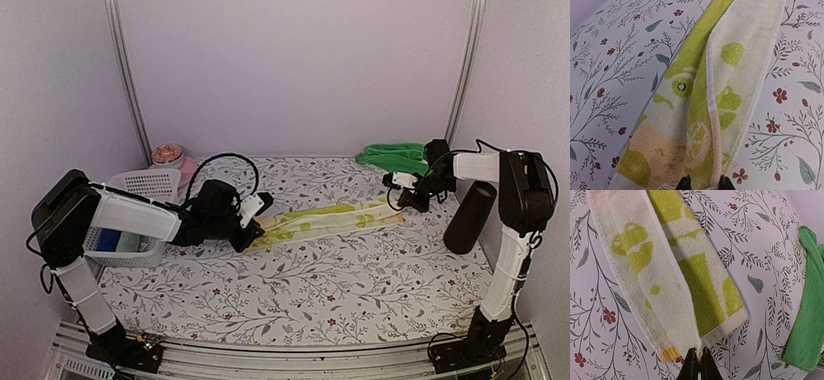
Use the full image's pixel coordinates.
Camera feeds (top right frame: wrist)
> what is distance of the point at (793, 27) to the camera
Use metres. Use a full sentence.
The camera sees the point at (793, 27) at a depth of 0.205 metres.
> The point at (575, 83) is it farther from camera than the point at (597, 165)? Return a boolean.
True
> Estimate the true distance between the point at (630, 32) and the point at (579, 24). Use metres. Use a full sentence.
The point at (630, 32) and the point at (579, 24) sit about 0.203 metres from each other.
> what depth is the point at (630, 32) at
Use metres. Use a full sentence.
The point at (630, 32) appears at a camera distance of 0.265 metres.
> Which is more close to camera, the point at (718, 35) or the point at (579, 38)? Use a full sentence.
Of the two, the point at (718, 35) and the point at (579, 38), the one nearest the camera is the point at (718, 35).
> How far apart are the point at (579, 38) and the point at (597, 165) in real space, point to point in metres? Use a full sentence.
The Euclidean distance from the point at (579, 38) to the point at (597, 165) measures 0.276 metres.
